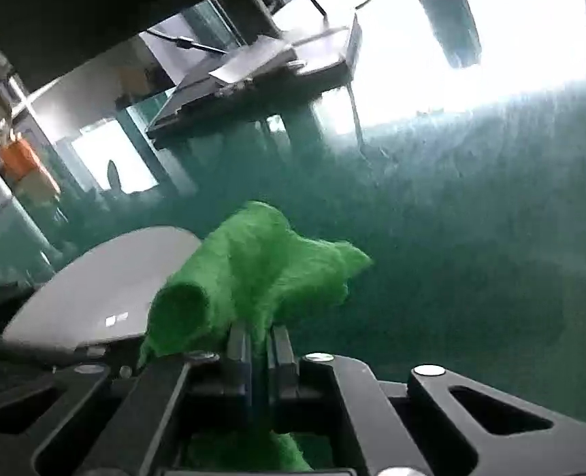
distance from camera to pixel (540, 144):
23 cm
less depth (pixel (137, 58) vs pixel (395, 302)):
pixel (395, 302)
closer one (pixel (464, 223), pixel (318, 102)):
pixel (464, 223)
extra depth of pixel (16, 178) over pixel (365, 89):
29 cm
pixel (540, 144) → pixel (365, 89) length:
16 cm
true distance pixel (16, 178) to pixel (395, 302):
64 cm
